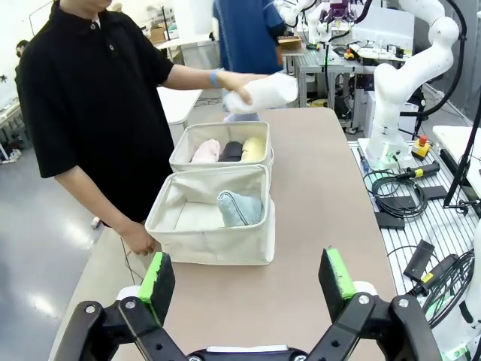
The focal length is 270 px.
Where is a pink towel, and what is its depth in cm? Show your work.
Pixel: (207, 153)
Edges: (196, 151), (220, 151)
Size in pixels = 220 − 196 = 24 px
Physical size ≈ 7.8 cm
Distance = focal length × physical size ÷ size in pixels = 270 × 7.8 ÷ 24 = 87.8 cm
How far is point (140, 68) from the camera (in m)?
0.736
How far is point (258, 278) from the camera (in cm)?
59.5
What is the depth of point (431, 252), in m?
0.689
